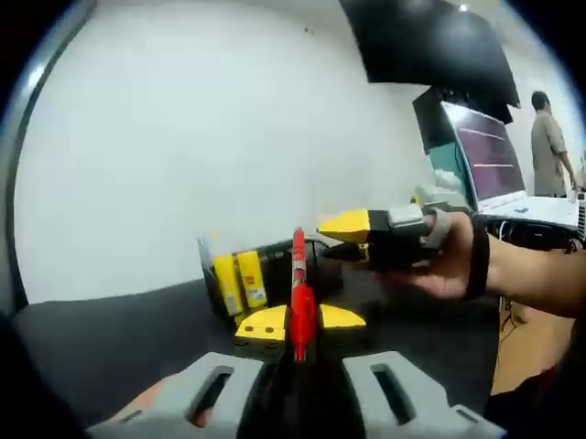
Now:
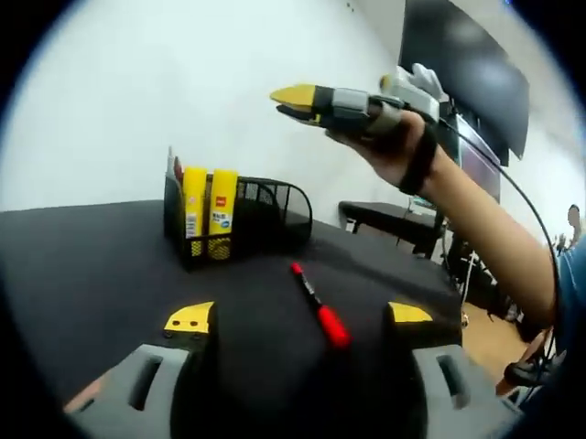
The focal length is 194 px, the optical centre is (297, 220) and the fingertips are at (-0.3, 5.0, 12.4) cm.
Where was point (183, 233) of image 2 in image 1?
[226, 311]
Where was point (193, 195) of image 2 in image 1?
[226, 280]
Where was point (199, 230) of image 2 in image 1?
[239, 306]
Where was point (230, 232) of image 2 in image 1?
[266, 302]
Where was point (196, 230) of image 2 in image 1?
[236, 306]
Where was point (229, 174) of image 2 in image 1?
[251, 256]
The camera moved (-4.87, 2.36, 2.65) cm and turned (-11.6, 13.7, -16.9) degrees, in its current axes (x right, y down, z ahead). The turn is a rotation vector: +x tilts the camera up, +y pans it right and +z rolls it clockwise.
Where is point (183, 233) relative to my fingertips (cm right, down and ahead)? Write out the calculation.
Match in image 1: (226, 311)
Lens distortion: noticeable, but triangulation still works here
With the camera's turn undone = (226, 311) rotated by (11.6, -13.7, 16.9) degrees = (154, 243)
Shift in x = 154 - 183 = -29 px
Pixels from centre = 154 - 297 = -143 px
Depth = (focal length * move right - pixels from centre * move ahead) / shift = (194 * (-4.87) - (-143) * 2.65) / (-29) = (-944.78 - (-378.95)) / (-29) = -565.83 / (-29) = 19.5 cm
Right of the camera ≈ -13.1 cm
Down from the camera ≈ 1.5 cm
From the fingertips = (right, down, depth) - fingertips = (-13.1, 1.5, 19.5) - (-0.3, 5.0, 12.4) = (-12.8, -3.5, 7.1) cm
If I closed now, would that point be between the fingertips? no
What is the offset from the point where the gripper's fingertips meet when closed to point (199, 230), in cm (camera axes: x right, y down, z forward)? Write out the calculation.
Match in image 1: (239, 306)
Lens distortion: small
With the camera's turn undone = (239, 306) rotated by (11.6, -13.7, 16.9) degrees = (170, 242)
Shift in x = 170 - 199 = -29 px
Pixels from centre = 170 - 297 = -127 px
Depth = (focal length * move right - pixels from centre * move ahead) / shift = (194 * (-4.87) - (-127) * 2.65) / (-29) = (-944.78 - (-336.55)) / (-29) = -608.23 / (-29) = 21.0 cm
Right of the camera ≈ -11.7 cm
Down from the camera ≈ 1.3 cm
From the fingertips = (right, down, depth) - fingertips = (-11.7, 1.3, 21.0) - (-0.3, 5.0, 12.4) = (-11.4, -3.7, 8.6) cm
If I closed now, would that point be between the fingertips? no
